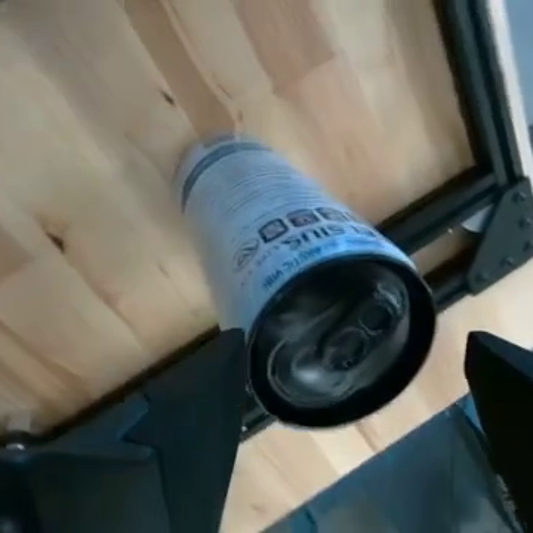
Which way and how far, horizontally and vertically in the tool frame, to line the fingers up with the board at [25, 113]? left: 14.2 centimetres, then up: 4.6 centimetres
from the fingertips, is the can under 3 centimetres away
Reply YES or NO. YES
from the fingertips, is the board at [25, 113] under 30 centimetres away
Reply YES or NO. YES
